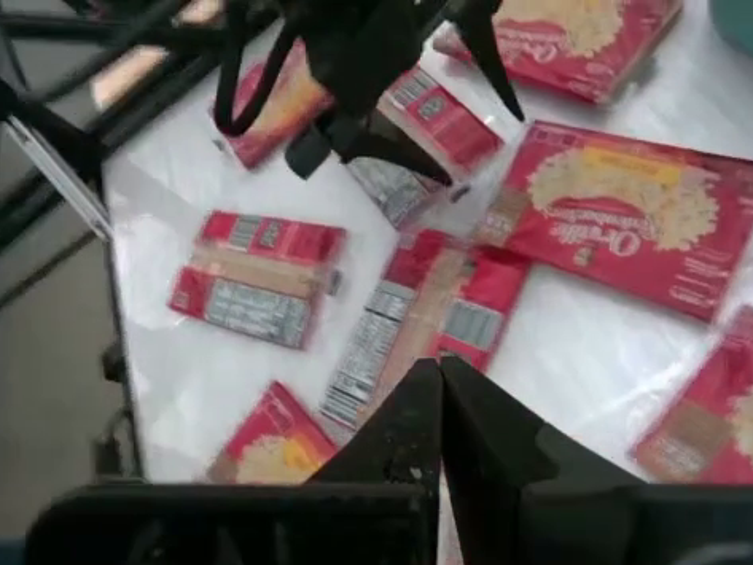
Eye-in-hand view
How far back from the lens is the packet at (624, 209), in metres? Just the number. 0.325
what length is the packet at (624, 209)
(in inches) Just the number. 5.9
